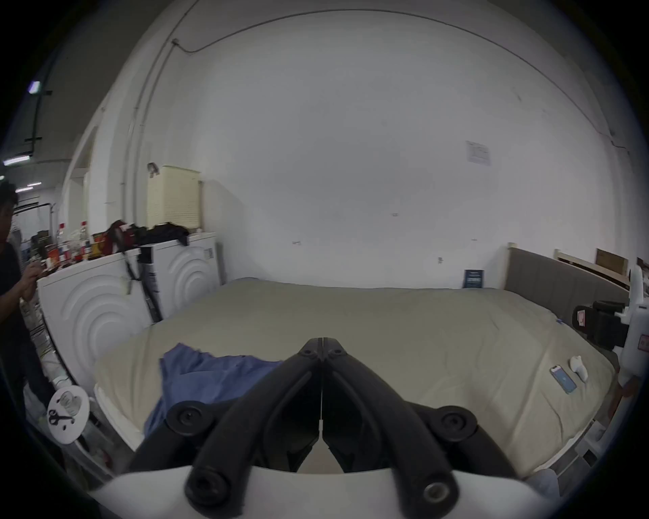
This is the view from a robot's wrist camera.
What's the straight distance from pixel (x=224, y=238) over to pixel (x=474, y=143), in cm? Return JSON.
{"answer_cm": 200.4}
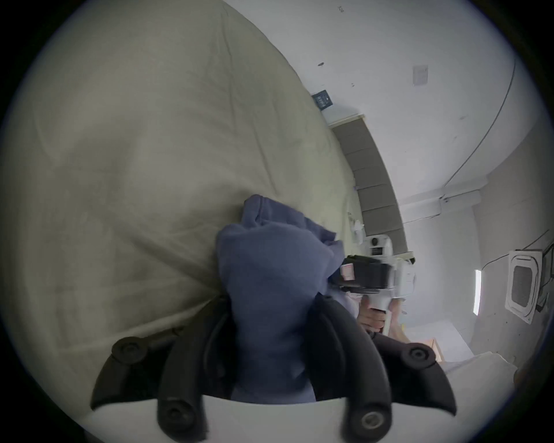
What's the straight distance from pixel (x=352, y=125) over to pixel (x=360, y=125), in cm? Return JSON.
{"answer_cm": 6.6}
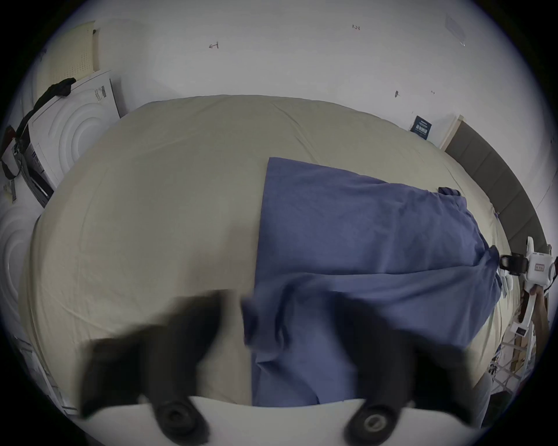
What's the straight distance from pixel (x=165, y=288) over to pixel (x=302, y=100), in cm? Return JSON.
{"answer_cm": 77.3}
